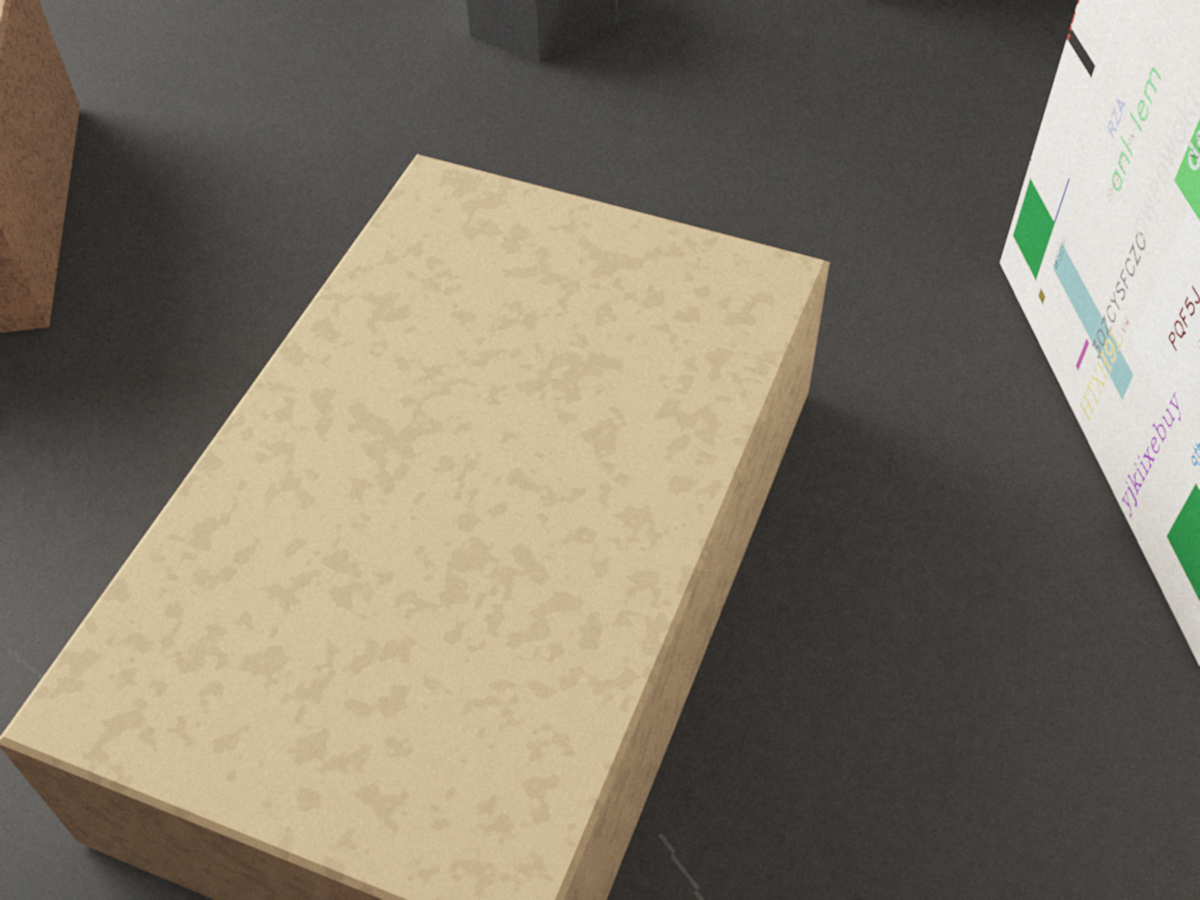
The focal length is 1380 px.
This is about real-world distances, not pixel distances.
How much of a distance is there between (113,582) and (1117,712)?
14.3 centimetres

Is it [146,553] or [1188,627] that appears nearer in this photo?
[146,553]

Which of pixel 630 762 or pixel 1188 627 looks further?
pixel 1188 627

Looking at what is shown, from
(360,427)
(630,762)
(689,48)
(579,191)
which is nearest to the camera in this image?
(630,762)

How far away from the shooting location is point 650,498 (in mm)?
187

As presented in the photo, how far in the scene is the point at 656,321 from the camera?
0.677 ft

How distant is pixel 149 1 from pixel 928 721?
0.234m

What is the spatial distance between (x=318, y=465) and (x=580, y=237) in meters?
0.057

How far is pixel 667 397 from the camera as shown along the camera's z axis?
0.648 ft

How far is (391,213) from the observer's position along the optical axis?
22.2cm

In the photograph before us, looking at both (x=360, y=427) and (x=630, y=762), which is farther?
(x=360, y=427)

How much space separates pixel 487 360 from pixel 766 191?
3.67 inches

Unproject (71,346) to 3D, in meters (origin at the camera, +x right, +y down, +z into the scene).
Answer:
(-0.095, -0.019, 0.250)

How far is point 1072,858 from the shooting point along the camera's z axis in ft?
0.621

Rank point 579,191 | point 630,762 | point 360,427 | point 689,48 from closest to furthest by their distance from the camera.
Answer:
point 630,762, point 360,427, point 579,191, point 689,48

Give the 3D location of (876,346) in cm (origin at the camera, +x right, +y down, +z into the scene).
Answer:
(4.9, -1.8, 24.7)

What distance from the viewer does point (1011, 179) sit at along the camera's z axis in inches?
10.75

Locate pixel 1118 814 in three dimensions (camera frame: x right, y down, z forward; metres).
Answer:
(0.072, 0.051, 0.193)

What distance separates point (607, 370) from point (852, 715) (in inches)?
2.44

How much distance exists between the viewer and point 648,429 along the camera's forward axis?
0.194 metres

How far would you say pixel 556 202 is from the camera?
0.223 meters

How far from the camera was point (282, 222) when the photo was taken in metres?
0.269

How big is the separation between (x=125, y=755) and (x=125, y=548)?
0.212 feet
